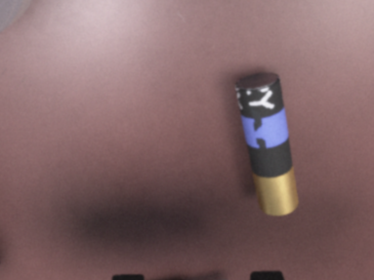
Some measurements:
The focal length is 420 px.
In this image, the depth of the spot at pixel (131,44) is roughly 13.5 centimetres.
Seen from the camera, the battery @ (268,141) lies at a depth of 13.9 centimetres.
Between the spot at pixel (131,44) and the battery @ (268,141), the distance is 5.4 centimetres.
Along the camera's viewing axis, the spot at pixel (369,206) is 17.3 centimetres out.
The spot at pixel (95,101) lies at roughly 14.3 centimetres from the camera.
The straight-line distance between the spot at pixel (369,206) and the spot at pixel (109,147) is 10.6 centimetres.
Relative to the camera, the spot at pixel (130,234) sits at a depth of 16.9 centimetres.
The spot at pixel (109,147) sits 15.1 centimetres from the camera.
